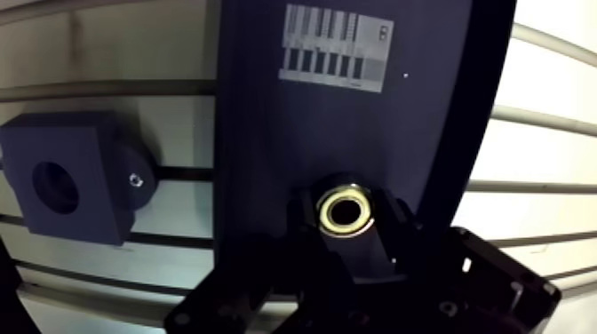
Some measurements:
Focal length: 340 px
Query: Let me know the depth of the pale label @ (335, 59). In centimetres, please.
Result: Roughly 15.2 centimetres from the viewpoint.
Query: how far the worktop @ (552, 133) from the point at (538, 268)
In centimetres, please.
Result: ~13.8 centimetres
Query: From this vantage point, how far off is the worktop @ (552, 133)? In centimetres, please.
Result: I'd estimate 17.6 centimetres.
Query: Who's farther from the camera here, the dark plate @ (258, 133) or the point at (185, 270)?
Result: Looks like the point at (185, 270).
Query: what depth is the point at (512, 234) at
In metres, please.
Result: I'd estimate 0.214 metres.
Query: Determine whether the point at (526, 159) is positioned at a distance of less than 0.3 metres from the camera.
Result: yes
